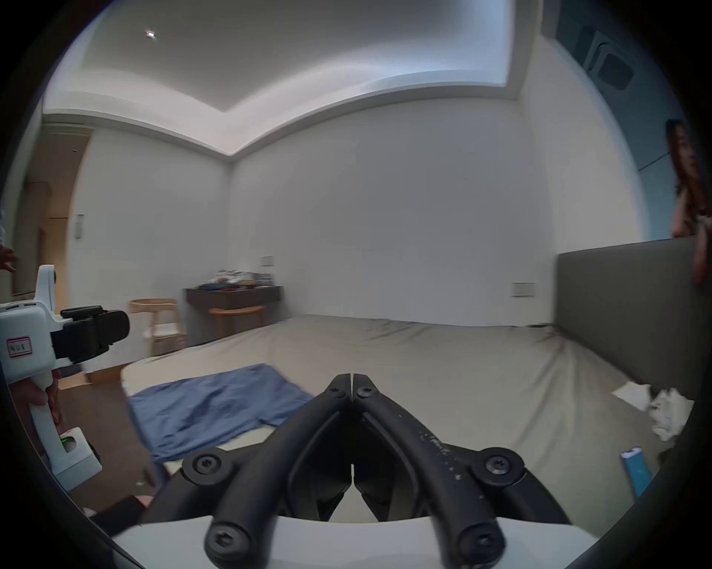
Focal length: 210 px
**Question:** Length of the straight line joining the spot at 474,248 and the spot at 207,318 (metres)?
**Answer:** 2.703 metres

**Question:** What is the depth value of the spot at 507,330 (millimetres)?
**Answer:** 1097 millimetres

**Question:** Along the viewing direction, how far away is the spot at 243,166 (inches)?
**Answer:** 84.4 inches

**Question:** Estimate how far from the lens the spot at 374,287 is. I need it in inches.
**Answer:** 62.5 inches

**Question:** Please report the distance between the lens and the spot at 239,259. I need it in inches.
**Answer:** 87.1 inches

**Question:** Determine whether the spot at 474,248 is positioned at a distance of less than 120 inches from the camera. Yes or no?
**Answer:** yes

